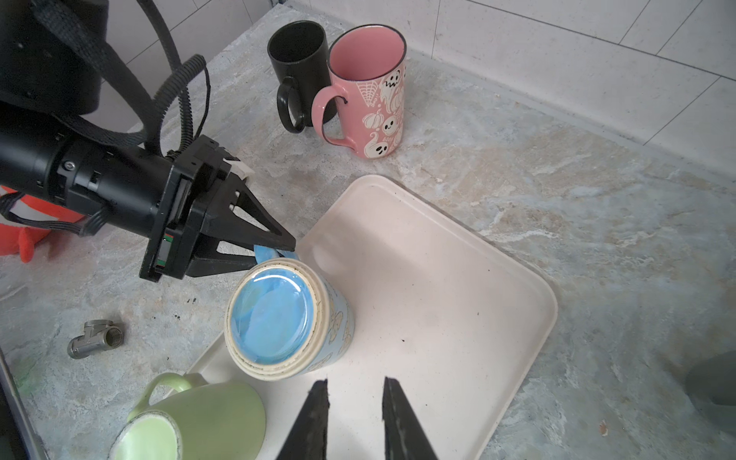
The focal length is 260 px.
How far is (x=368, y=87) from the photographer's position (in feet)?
0.884

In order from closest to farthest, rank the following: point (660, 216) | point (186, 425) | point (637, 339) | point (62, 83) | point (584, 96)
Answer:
point (62, 83) < point (186, 425) < point (637, 339) < point (660, 216) < point (584, 96)

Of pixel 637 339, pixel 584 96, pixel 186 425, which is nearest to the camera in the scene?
pixel 186 425

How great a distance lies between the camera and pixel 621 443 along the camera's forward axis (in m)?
0.227

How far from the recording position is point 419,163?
1.184 ft

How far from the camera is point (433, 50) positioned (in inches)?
17.70

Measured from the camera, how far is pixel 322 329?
7.11 inches

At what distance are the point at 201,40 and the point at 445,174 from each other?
578 mm

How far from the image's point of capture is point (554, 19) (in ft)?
1.055

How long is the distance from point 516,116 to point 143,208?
1.467 feet

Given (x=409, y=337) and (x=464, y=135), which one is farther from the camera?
(x=464, y=135)

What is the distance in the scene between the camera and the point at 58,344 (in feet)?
1.104

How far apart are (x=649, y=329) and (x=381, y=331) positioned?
26.5cm

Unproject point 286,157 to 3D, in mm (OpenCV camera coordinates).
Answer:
(-105, -130, 397)

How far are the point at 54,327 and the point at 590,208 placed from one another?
702 millimetres

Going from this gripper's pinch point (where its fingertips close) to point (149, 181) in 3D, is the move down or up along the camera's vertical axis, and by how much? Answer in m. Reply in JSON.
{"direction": "up", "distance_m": 0.094}

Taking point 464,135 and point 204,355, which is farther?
point 464,135

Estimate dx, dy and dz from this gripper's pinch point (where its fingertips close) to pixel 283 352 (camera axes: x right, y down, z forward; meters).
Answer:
(-0.048, 0.017, 0.084)

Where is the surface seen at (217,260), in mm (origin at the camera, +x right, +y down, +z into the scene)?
(-110, 9, 206)

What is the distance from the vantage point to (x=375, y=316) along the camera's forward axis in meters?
0.292

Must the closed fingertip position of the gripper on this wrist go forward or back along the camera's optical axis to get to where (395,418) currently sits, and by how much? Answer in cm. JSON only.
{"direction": "back", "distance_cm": 2.2}

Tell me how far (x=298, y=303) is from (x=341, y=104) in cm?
22.6

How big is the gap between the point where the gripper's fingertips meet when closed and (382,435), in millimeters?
199

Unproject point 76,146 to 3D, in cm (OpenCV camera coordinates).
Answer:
(-17.6, -6.1, 16.3)

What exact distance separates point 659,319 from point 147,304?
58.4 centimetres

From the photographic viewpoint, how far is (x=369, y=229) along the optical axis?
1.087ft

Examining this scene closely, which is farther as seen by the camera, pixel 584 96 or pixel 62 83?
pixel 584 96
